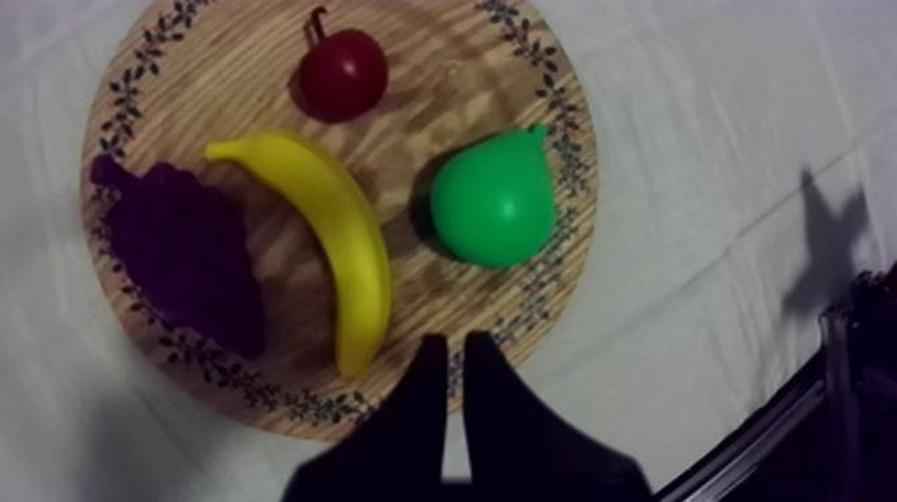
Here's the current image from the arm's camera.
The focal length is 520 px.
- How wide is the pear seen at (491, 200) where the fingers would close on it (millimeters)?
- 66 mm
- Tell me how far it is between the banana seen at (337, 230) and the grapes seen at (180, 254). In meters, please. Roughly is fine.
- 0.08 m
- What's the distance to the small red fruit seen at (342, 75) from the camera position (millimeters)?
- 252 mm
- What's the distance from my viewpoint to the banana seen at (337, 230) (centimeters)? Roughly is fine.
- 27 cm
